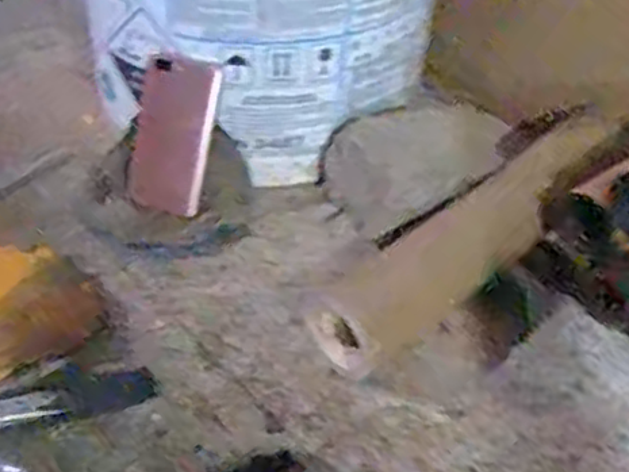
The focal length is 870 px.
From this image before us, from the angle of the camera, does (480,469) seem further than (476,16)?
No

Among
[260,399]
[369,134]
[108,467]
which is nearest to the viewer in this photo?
[108,467]

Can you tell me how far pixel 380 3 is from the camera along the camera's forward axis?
2.545ft

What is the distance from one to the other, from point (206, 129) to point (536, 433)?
0.377 meters

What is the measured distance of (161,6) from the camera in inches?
28.76

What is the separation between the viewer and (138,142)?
2.780 feet

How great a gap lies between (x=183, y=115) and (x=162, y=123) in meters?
0.030

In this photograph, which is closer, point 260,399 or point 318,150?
point 260,399

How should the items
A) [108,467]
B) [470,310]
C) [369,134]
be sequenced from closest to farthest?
[108,467] → [470,310] → [369,134]

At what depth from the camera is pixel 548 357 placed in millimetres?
696

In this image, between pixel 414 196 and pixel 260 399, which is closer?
pixel 260 399

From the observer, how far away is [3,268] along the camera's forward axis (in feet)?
2.304

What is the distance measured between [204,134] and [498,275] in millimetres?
283

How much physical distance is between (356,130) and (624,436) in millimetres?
348

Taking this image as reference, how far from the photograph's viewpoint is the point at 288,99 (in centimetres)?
79.3

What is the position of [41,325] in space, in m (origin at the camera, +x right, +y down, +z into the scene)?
(-0.220, 0.072, 0.679)

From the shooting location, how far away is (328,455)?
61.2 centimetres

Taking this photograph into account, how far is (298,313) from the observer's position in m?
0.736

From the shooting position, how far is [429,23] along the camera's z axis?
85.3cm

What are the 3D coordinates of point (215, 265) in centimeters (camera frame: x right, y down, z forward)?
(-8.9, 2.7, 77.5)

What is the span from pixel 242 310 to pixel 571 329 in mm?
264

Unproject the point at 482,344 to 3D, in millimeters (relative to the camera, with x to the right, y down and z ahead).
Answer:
(134, 87, 711)

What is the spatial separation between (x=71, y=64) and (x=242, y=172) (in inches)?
16.96
